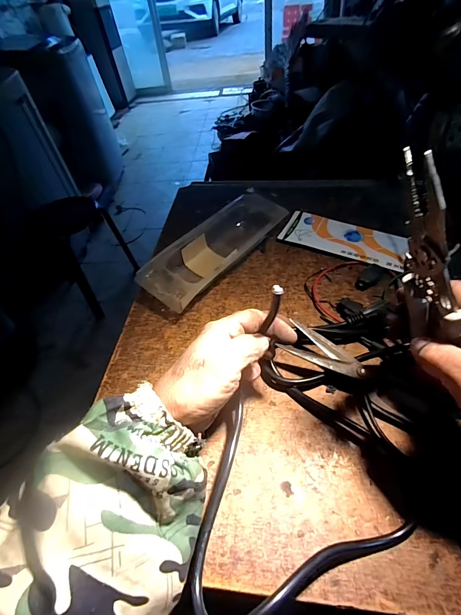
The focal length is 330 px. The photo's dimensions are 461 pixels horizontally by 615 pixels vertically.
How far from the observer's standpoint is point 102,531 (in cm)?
21.0

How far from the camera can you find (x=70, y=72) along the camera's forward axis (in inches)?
77.54

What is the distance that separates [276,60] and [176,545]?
8.967 feet

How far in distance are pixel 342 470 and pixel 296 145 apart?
169.3 cm

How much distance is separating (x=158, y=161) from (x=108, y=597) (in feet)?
9.382

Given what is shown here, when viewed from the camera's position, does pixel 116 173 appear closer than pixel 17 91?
No

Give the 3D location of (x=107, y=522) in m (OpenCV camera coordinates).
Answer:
(-0.080, 0.140, 0.211)

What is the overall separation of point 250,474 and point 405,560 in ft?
0.442

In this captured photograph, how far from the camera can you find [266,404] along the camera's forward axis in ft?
1.128

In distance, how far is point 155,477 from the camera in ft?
0.708

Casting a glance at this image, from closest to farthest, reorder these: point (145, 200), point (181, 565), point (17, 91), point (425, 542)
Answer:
point (181, 565)
point (425, 542)
point (17, 91)
point (145, 200)

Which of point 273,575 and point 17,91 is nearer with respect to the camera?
point 273,575

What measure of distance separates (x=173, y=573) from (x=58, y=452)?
4.75 inches

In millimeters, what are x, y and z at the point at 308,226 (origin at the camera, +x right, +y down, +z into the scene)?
(128, -133, 536)

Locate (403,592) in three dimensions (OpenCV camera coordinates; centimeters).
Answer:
(12.9, 21.4, 24.3)

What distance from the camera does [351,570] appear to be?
25.3cm

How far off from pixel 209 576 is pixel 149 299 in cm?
31.0

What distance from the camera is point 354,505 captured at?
282 mm

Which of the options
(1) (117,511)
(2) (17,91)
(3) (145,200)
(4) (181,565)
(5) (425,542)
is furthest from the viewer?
(3) (145,200)

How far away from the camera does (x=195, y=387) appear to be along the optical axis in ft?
0.785

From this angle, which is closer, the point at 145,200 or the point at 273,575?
the point at 273,575

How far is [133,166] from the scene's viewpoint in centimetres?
259.5

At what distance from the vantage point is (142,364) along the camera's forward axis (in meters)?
0.383
